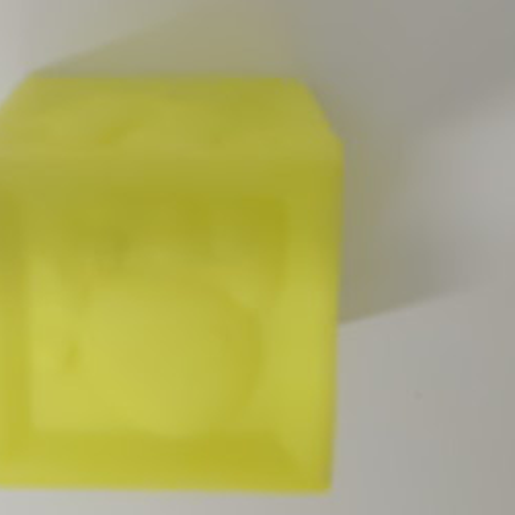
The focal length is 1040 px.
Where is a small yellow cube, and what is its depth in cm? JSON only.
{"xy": [156, 216], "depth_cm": 15.2}
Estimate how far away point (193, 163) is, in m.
0.15
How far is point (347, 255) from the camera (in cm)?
20.4
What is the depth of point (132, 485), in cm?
16.3
